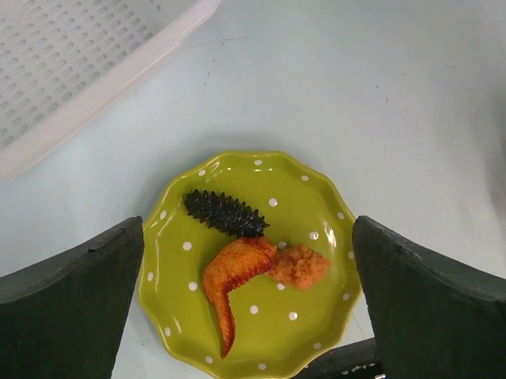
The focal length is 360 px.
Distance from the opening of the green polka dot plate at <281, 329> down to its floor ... 14 mm
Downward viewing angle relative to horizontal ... 81 degrees
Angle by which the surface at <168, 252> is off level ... 4 degrees
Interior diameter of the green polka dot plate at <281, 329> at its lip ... 182 mm
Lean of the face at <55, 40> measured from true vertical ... 89 degrees
